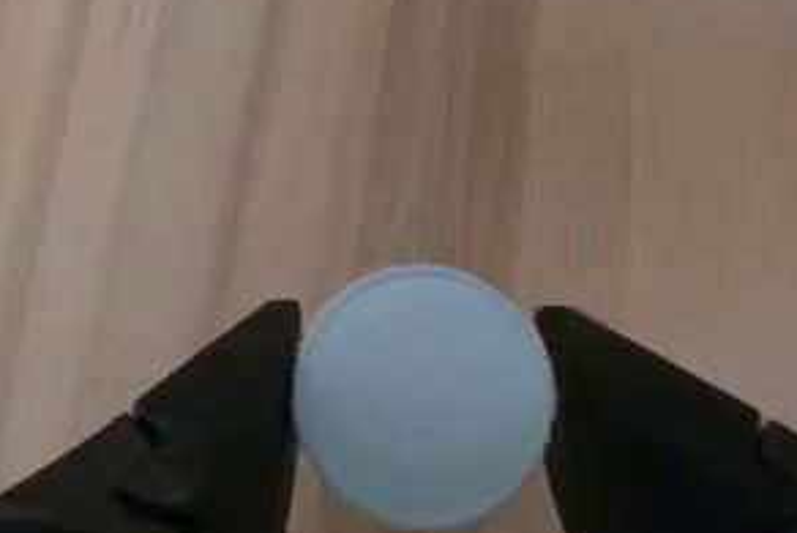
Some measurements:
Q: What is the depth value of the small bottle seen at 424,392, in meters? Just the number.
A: 0.090
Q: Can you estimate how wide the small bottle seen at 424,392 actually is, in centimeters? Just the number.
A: 2.6
